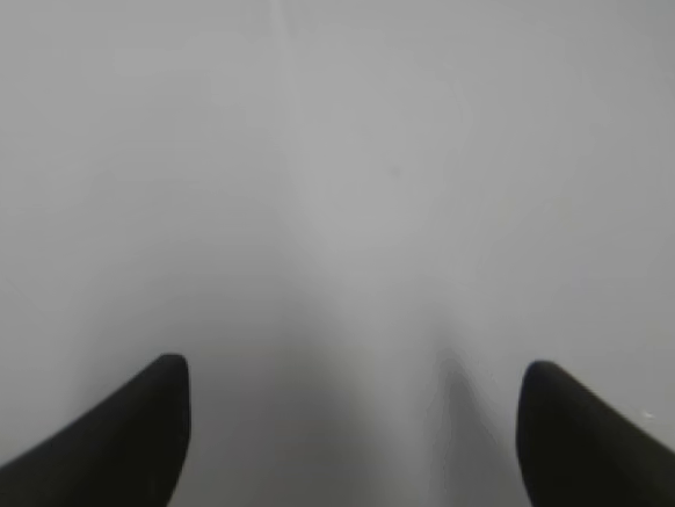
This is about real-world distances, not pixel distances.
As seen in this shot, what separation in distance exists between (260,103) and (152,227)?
8.1cm

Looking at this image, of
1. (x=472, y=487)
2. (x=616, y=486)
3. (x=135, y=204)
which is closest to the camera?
(x=616, y=486)

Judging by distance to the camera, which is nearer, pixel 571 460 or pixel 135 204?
pixel 571 460

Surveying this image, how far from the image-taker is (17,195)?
0.231 meters

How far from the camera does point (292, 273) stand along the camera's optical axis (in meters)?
0.208

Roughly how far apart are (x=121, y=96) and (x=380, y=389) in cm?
18.3

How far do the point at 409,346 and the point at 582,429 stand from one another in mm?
100

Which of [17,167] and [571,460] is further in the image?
[17,167]

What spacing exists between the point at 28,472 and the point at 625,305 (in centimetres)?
19.1

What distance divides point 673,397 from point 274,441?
12.8 centimetres

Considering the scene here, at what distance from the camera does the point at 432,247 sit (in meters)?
0.216

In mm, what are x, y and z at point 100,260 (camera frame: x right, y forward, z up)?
(-87, 212, -2)

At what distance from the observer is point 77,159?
0.242 metres

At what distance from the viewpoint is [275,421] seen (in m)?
0.178

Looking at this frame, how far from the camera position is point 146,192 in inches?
9.12

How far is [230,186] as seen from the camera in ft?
0.767

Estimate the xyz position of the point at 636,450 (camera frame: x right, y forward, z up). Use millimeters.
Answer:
(44, 85, -29)

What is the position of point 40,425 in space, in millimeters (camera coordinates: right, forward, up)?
(-89, 177, -52)

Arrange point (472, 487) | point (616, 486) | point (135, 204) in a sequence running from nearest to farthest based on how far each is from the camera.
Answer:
1. point (616, 486)
2. point (472, 487)
3. point (135, 204)

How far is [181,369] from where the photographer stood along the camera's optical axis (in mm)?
113

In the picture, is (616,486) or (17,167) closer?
(616,486)

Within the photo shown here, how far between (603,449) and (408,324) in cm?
11.1

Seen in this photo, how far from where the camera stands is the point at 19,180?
0.772ft
